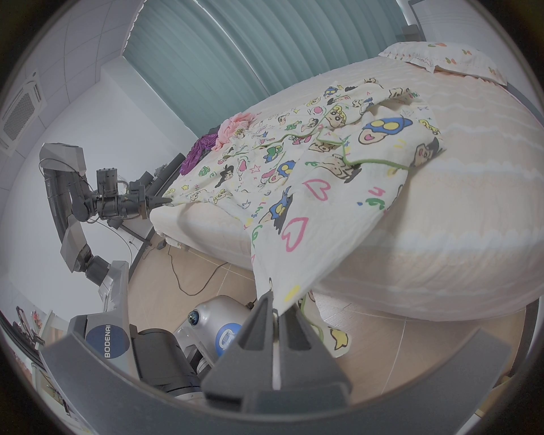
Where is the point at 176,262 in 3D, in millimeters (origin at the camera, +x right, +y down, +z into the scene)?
(-910, 427, 1213)

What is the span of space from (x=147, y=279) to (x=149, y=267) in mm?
216

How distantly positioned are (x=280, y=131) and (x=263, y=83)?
165.9 centimetres

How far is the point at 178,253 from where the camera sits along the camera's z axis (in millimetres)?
1289

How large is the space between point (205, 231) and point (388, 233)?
33.8 centimetres

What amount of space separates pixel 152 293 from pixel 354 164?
184.1 cm

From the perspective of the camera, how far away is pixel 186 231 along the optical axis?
0.450 m

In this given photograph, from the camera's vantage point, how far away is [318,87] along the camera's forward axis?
1.667 feet

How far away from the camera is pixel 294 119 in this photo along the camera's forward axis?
0.345 metres

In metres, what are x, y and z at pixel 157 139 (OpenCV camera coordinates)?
(-1.985, -1.369, 1.950)

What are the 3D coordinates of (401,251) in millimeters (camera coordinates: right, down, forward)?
(103, 27, 91)

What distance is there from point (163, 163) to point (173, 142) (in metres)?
0.416

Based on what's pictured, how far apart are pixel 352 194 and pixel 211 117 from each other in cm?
258.1

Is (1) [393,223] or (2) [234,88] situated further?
(2) [234,88]

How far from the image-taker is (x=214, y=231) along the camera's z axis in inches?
11.54

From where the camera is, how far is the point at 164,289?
107.6cm

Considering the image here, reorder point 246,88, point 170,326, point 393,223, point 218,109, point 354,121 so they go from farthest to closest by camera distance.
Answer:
point 218,109
point 246,88
point 170,326
point 354,121
point 393,223

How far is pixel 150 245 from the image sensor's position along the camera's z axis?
203.0cm

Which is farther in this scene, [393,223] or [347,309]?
[347,309]

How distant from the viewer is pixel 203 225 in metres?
0.319

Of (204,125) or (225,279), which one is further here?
(204,125)

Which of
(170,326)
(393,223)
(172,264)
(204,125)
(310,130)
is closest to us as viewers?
(393,223)

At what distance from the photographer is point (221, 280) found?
79.0 centimetres
